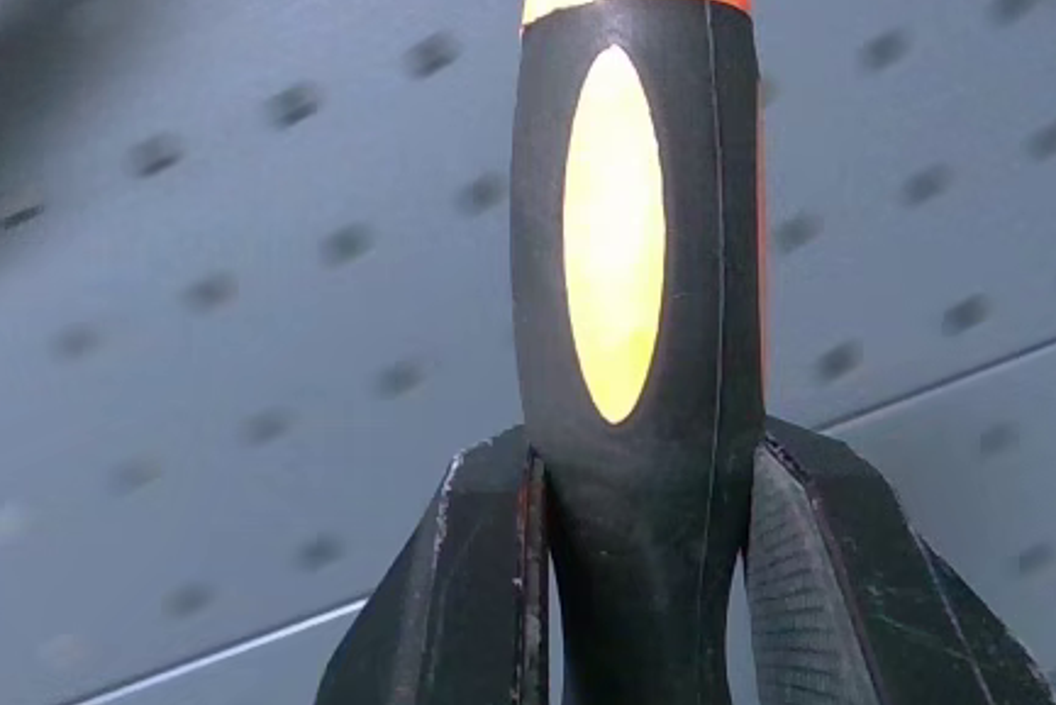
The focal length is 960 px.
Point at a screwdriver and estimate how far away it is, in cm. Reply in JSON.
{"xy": [635, 208], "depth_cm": 8.4}
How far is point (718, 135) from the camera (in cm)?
8.5
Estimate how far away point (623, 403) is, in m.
0.086
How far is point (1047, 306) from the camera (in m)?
0.191
